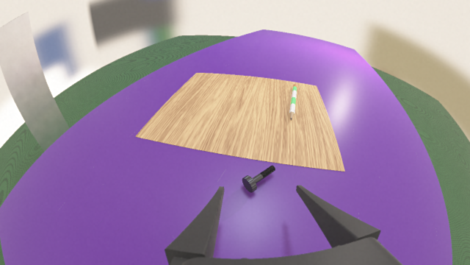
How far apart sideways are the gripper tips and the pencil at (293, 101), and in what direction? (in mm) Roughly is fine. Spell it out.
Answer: Eighty-seven millimetres to the right.
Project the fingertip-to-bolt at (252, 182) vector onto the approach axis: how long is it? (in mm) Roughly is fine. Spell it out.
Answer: Thirty-six millimetres.
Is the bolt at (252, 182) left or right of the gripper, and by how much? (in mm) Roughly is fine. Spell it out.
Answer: Five millimetres to the left.
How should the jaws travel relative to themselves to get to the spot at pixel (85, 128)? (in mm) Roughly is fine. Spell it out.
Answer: Three hundred forty-eight millimetres to the left, forty-six millimetres up and one hundred thirty millimetres forward.
